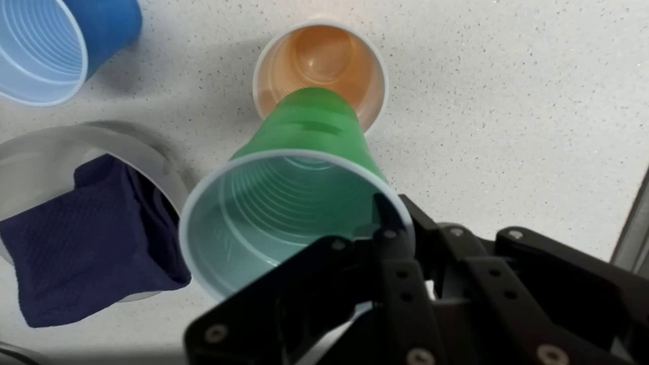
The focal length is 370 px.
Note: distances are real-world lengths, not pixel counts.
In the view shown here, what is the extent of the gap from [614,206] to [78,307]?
0.596 m

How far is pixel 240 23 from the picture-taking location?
0.343m

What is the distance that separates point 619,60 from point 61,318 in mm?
600

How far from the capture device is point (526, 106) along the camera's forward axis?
0.374 meters

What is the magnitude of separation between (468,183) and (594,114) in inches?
5.42

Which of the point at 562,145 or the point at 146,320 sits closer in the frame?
the point at 562,145

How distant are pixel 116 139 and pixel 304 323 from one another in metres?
0.311

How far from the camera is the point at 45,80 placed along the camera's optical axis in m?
0.277

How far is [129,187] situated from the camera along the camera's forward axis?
372mm

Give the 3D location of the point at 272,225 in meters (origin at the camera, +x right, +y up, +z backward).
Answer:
(-0.029, -0.023, -0.201)

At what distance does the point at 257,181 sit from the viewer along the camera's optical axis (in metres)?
0.210

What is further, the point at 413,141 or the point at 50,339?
the point at 50,339

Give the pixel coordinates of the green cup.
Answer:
(309, 124)

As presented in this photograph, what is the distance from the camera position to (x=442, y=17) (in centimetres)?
33.5

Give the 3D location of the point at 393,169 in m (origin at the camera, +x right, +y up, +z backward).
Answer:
(0.074, 0.015, -0.415)

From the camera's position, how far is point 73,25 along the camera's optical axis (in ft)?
0.762

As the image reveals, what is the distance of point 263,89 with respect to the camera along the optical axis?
0.844ft

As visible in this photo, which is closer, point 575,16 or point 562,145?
point 575,16
